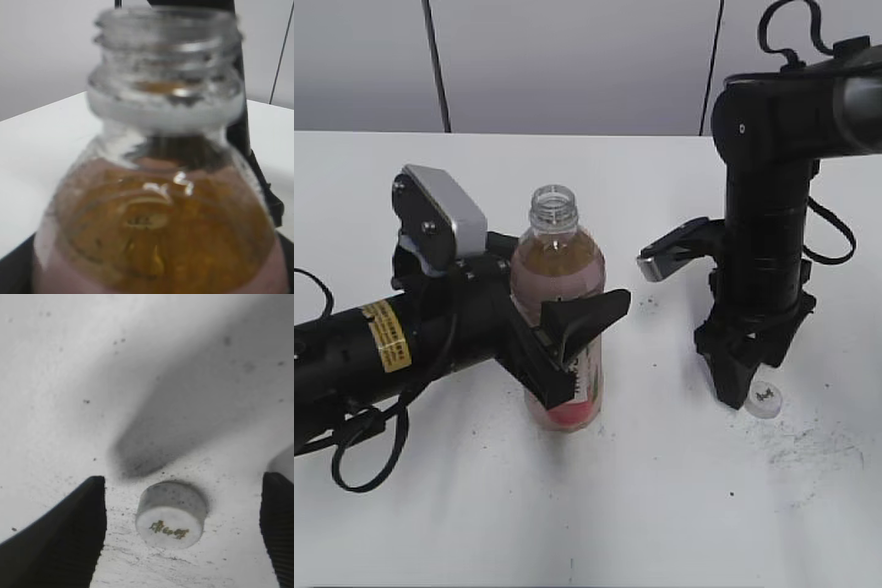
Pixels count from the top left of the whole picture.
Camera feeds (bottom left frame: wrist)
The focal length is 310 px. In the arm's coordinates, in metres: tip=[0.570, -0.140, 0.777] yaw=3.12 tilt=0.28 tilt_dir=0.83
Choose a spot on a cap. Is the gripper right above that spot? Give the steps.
Cap: pixel (171, 514)
Going straight down, the gripper lands at: (185, 496)
Offset right in the image ≈ -0.005 m
Offset up in the image ≈ -0.007 m
Image right, in the arm's axes = (cos(yaw), sin(yaw)) = (cos(3.12), sin(3.12)) = (-1.000, 0.022)
Image up, in the arm's axes = (-sin(yaw), cos(yaw)) = (-0.022, -1.000)
Move = offset right × image right + offset up × image up = -0.005 × (-1.000, 0.022) + (-0.007) × (-0.022, -1.000) = (0.005, 0.007) m
New position = tip + move = (0.570, -0.140) + (0.005, 0.007) = (0.575, -0.133) m
Distance to move = √(0.005² + 0.007²) = 0.009 m
Lined up (within 0.02 m)? 0.009 < 0.02, so yes
